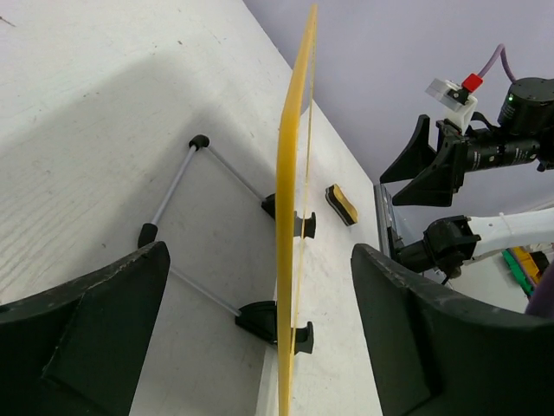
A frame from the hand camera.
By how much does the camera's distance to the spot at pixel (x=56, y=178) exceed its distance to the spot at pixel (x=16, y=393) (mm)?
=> approx. 134 mm
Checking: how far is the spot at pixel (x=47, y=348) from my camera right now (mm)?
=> approx. 72 mm
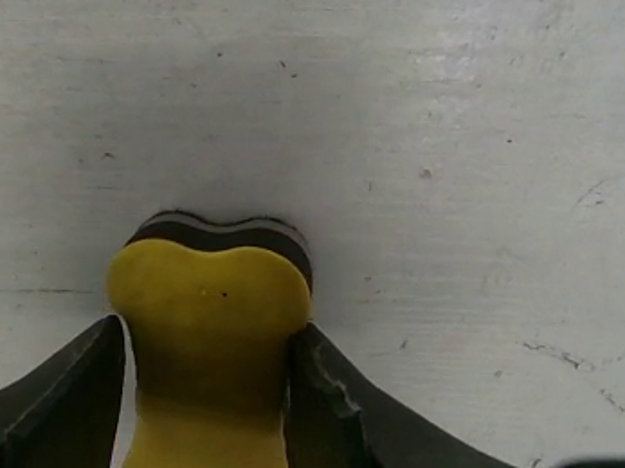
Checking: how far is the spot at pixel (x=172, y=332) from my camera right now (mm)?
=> approx. 134 mm
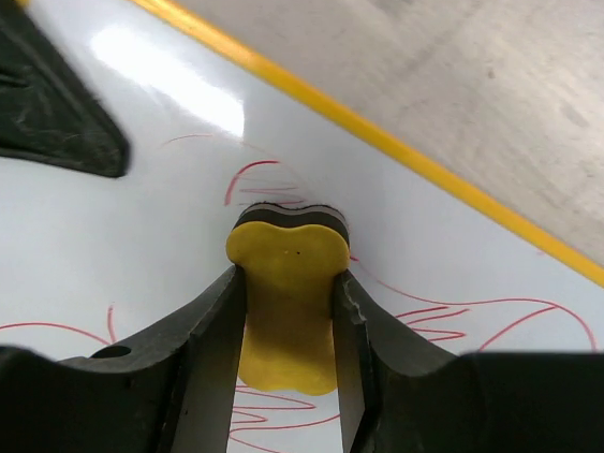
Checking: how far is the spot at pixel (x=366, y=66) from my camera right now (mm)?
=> approx. 189 mm
